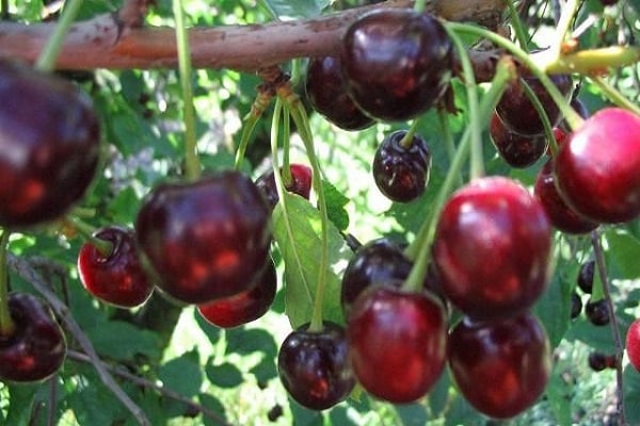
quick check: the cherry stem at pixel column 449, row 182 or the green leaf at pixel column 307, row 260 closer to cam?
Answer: Comparing how far the cherry stem at pixel column 449, row 182 and the green leaf at pixel column 307, row 260 are from the camera, the nearer is the cherry stem.
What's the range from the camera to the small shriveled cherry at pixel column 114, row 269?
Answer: The small shriveled cherry at pixel column 114, row 269 sits 0.292 meters from the camera.
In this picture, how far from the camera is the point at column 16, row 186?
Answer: The camera sees the point at column 16, row 186 at a depth of 0.197 meters.
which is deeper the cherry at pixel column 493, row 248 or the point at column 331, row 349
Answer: Comparing the point at column 331, row 349 and the cherry at pixel column 493, row 248, the more distant object is the point at column 331, row 349.
